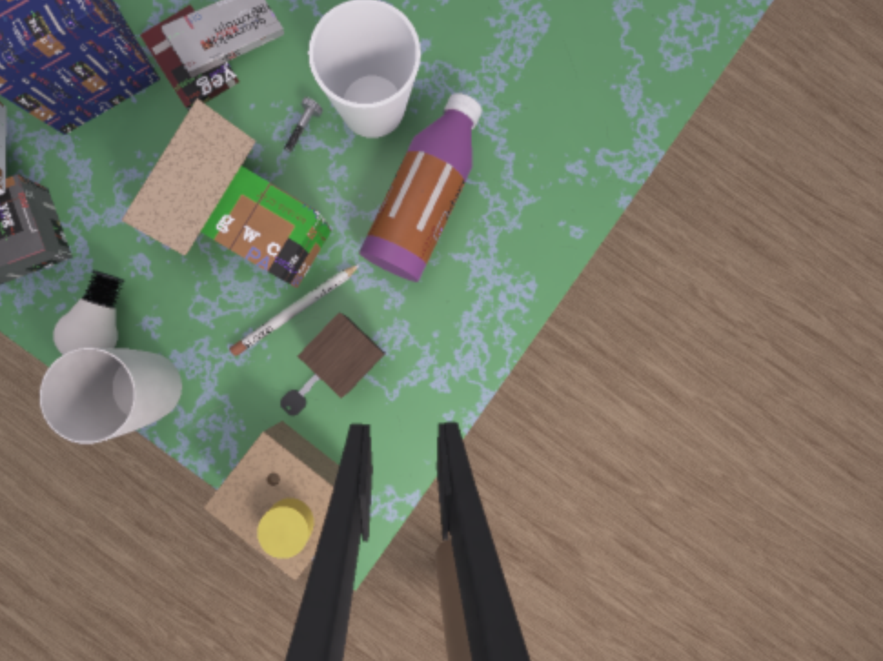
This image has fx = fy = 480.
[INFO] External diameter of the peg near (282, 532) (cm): 3.7 cm
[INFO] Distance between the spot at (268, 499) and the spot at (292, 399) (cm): 8.9 cm
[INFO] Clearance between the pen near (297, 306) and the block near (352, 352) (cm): 2.6 cm
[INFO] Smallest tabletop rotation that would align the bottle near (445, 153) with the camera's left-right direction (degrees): 65°
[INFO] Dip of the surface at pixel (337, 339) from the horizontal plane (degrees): 0°
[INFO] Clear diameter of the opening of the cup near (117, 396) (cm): 6.7 cm
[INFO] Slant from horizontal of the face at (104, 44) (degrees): 90°
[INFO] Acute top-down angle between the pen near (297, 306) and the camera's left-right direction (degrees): 35°
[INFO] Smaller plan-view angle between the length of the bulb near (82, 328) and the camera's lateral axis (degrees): 71°
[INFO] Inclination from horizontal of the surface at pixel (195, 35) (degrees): 9°
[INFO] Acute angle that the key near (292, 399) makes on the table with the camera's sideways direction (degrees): 47°
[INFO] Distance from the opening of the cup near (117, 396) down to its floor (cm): 7.7 cm
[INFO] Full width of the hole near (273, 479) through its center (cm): 1.0 cm
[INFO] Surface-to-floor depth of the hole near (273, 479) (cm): 0.8 cm
